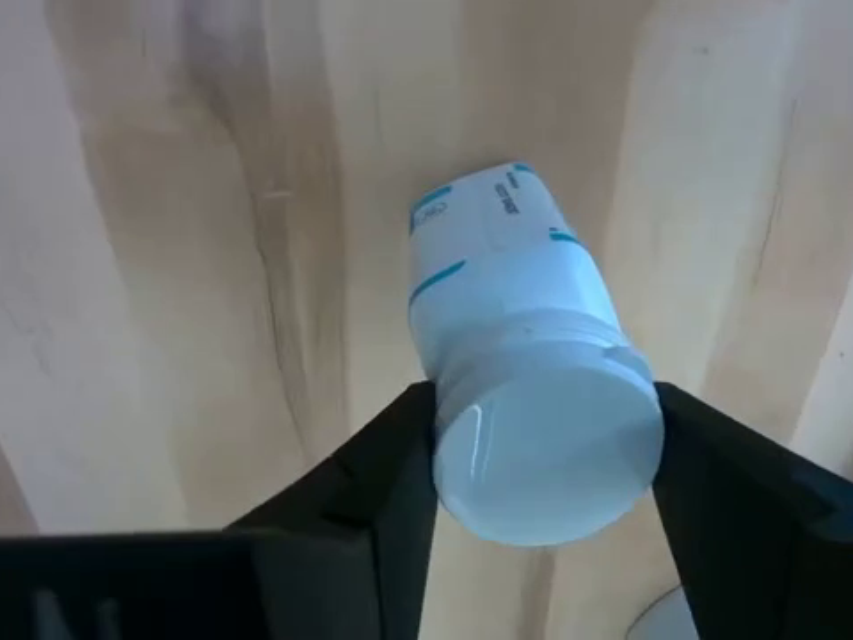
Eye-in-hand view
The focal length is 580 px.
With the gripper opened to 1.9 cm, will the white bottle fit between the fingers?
Nope

